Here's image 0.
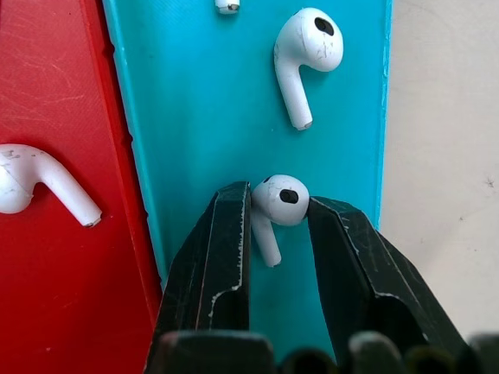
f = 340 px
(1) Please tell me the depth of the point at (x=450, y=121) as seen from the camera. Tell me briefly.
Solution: It's 116mm away.
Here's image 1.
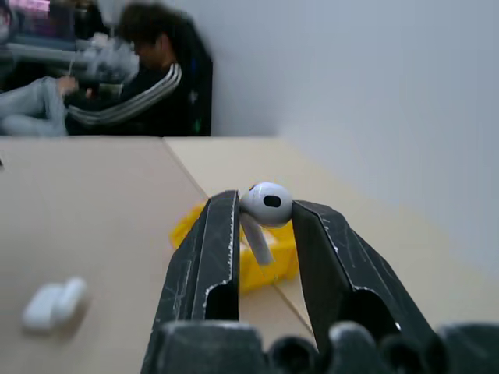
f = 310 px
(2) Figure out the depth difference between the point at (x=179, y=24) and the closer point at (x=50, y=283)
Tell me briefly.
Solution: The gap is 682mm.
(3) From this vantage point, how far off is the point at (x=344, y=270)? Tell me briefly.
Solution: Close to 62mm.
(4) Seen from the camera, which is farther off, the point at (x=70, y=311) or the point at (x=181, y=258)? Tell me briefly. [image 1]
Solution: The point at (x=70, y=311) is the more distant one.
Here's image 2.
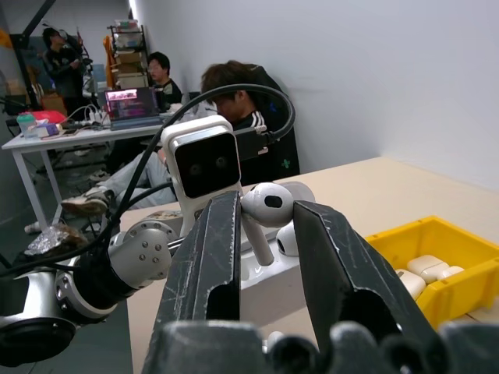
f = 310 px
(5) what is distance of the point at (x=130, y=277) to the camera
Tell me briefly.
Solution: Around 274mm.
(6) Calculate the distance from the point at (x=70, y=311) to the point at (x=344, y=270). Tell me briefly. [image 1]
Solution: My estimate is 337mm.
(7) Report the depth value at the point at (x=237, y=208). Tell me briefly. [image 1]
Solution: Approximately 83mm.
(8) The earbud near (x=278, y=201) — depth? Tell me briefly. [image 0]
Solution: Maybe 92mm.
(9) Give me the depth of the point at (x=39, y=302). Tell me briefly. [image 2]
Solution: 270mm or so.
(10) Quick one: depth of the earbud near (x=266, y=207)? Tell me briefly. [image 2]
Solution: Estimated at 100mm.
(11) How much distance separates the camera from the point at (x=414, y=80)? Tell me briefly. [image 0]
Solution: The depth is 108mm.
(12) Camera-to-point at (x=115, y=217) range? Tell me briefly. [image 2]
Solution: Roughly 257mm.
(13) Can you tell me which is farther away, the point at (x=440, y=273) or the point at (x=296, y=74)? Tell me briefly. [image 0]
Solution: That would be the point at (x=440, y=273).
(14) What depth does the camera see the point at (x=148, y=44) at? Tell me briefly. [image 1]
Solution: It's 1019mm away.
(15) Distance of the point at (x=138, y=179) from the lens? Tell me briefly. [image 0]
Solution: It's 90mm away.
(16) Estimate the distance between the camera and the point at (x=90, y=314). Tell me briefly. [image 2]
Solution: Approximately 278mm.
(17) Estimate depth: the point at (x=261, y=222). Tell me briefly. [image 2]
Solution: Depth: 101mm.
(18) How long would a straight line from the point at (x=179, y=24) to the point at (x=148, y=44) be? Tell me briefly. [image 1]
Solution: About 126mm apart.
